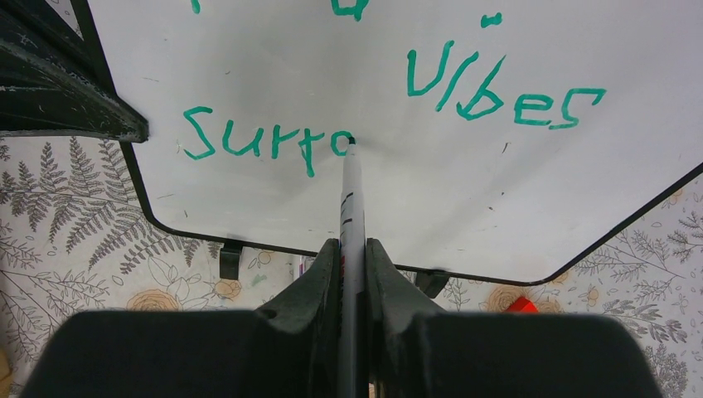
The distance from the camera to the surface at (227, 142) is 18.0 cm.
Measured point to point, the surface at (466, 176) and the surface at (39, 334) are 30.7 cm apart.
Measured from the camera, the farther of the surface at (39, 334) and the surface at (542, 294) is the surface at (542, 294).
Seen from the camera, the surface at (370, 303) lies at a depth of 9.0 cm.
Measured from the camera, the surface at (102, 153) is 25.0 cm away.
